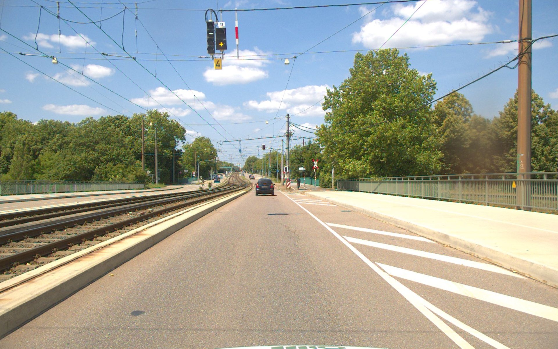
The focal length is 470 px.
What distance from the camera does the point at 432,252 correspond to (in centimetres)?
937

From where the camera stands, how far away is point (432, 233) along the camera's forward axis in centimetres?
1176

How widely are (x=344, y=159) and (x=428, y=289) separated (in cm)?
4196

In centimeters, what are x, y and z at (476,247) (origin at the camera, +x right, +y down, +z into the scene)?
(382, 143, 931)

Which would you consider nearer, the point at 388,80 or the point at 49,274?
the point at 49,274

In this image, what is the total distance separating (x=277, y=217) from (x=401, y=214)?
14.7ft

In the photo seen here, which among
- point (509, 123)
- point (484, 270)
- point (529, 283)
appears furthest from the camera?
point (509, 123)

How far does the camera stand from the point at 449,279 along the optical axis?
6.89 meters

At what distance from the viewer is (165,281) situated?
6663 millimetres

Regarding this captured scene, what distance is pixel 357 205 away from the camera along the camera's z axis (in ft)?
70.4

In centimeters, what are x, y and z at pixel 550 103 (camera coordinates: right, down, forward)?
(2992, -733, 5257)

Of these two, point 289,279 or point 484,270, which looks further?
point 484,270

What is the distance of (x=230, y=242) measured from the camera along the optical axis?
1071 centimetres

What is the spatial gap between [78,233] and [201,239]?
3039 millimetres

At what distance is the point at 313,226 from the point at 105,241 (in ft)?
21.2

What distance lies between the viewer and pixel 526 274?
7.32 m

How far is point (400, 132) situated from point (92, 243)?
37.0 meters

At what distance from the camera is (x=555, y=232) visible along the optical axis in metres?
10.0

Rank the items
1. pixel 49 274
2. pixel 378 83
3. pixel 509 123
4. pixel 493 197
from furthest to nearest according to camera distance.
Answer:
pixel 509 123 > pixel 378 83 > pixel 493 197 > pixel 49 274

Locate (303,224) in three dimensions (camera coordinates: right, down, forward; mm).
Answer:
(612, 1579, 14669)

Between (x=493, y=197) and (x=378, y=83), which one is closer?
(x=493, y=197)

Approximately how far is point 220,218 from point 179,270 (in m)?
9.17

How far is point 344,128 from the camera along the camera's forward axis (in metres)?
51.0
